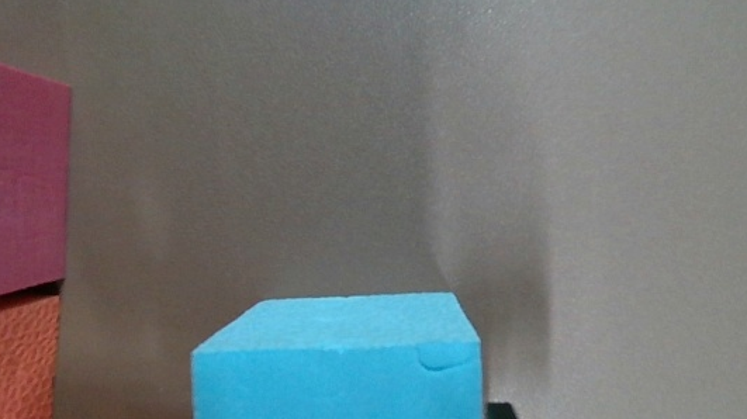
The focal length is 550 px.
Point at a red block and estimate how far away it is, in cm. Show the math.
Position in the image: (6, 117)
Opposite edges: (6, 66), (6, 293)
Span in pixels = 293 - 66 = 227 px
Physical span: about 5.9 cm
Depth = focal length * physical span / span in pixels = 550 * 5.9 / 227 = 14.3 cm
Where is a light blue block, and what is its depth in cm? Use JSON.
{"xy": [338, 402], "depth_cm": 10.5}
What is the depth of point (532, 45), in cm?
16.5
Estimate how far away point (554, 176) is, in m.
0.17
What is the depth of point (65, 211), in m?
0.17
